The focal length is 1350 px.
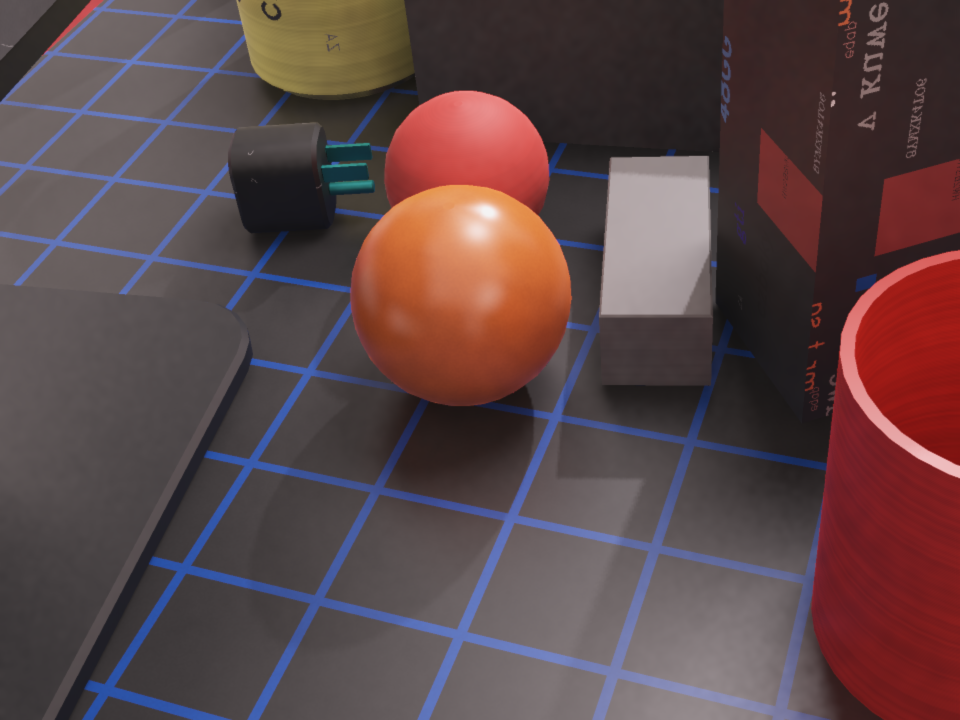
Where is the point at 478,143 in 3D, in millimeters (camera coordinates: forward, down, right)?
(437, -70, 0)

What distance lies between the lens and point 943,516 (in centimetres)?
27.2

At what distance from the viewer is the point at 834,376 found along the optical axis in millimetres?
391

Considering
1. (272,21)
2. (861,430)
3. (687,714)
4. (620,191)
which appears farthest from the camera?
(272,21)

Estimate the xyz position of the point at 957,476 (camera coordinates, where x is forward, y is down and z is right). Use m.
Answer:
(0.263, 0.023, 0.093)

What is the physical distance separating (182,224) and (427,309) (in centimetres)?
16.8

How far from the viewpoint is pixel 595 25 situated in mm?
486

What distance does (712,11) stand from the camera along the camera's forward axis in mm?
471

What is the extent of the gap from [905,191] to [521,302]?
107 millimetres

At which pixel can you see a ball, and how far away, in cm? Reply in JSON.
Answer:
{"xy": [467, 150], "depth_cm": 43.6}

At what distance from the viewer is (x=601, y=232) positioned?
47.9 centimetres

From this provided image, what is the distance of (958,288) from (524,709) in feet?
0.48

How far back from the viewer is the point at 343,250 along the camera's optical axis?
486 millimetres

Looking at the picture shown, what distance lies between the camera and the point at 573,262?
468mm

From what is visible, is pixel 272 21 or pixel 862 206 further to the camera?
pixel 272 21

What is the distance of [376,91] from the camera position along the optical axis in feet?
1.84

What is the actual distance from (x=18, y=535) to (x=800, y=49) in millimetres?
252

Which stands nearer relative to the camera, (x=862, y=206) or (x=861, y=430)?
(x=861, y=430)
